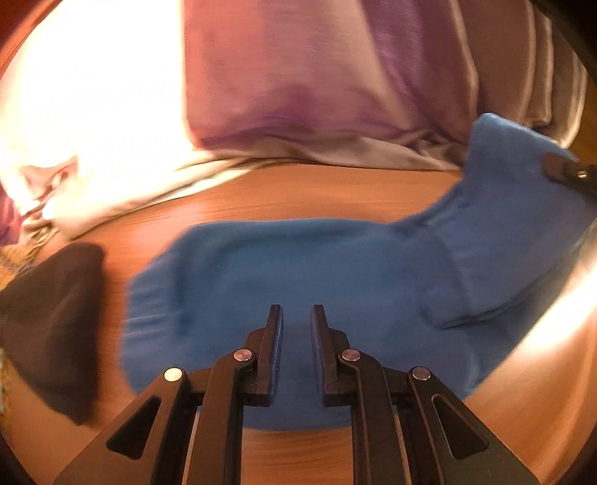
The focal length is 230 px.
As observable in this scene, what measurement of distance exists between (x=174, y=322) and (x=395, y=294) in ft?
0.525

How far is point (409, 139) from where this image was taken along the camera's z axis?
0.331m

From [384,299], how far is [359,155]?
0.246 m

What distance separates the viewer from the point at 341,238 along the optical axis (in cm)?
18.7

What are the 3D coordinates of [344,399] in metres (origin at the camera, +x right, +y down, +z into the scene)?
(0.017, 0.048, 0.063)

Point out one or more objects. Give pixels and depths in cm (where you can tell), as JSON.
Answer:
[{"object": "pants", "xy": [299, 276]}, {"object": "bench", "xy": [299, 194], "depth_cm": 27.8}]

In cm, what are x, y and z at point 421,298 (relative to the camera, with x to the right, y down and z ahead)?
(10.2, 3.6, 16.0)

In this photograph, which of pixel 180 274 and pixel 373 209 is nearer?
pixel 180 274

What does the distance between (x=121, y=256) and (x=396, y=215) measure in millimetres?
337

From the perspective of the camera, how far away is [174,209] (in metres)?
0.270

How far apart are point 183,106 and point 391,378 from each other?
0.347 meters

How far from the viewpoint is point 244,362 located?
0.073 metres

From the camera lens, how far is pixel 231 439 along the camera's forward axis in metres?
0.043

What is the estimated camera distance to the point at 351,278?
0.168 m

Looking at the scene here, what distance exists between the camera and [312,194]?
0.278 metres

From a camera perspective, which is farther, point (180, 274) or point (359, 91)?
point (359, 91)

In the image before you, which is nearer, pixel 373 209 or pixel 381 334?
pixel 381 334

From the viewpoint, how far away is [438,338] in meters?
0.142
